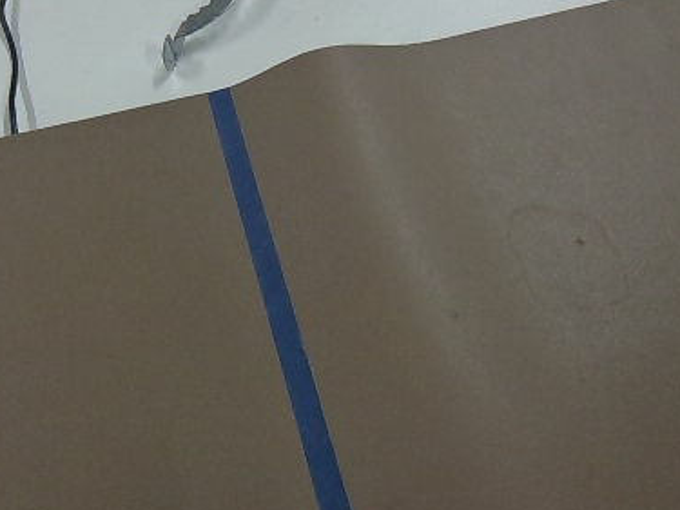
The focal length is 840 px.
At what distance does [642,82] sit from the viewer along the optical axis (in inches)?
14.85

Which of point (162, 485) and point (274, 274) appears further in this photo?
point (274, 274)

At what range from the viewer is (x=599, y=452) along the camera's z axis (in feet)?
0.972

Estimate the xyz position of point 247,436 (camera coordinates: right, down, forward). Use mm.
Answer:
(-33, 64, 298)

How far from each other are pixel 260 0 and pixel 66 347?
31.4 cm

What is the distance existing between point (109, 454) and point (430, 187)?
16.2cm

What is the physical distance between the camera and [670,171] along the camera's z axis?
0.354m

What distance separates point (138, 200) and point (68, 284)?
0.148ft

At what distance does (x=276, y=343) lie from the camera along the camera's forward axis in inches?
12.37

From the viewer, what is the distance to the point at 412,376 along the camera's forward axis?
30.9 cm

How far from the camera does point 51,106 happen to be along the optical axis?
503mm

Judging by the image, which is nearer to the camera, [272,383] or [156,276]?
[272,383]

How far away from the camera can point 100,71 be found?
51.7 cm

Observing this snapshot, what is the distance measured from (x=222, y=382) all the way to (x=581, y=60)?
0.216 meters

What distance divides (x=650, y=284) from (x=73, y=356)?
0.720 ft

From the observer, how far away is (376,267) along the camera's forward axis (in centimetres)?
33.0

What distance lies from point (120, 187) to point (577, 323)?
0.622 ft

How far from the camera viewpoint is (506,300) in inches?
12.76

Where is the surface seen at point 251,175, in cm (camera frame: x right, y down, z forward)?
(-3.7, -3.3, 35.1)

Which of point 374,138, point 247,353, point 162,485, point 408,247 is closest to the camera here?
point 162,485

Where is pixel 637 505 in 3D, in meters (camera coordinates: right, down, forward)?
(0.098, 0.083, 0.288)

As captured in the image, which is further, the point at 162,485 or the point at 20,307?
the point at 20,307

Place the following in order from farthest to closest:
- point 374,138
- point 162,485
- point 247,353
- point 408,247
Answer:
point 374,138, point 408,247, point 247,353, point 162,485
